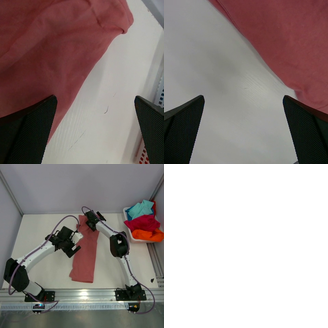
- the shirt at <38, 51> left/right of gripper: left
